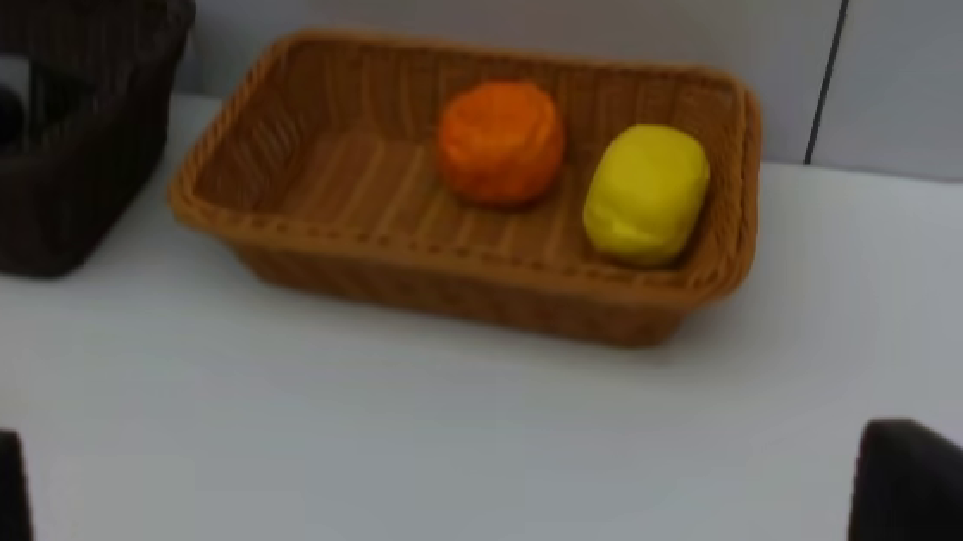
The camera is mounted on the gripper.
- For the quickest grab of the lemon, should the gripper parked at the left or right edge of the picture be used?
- right
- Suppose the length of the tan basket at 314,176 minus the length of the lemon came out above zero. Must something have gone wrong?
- no
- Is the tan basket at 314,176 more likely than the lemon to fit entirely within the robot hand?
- no
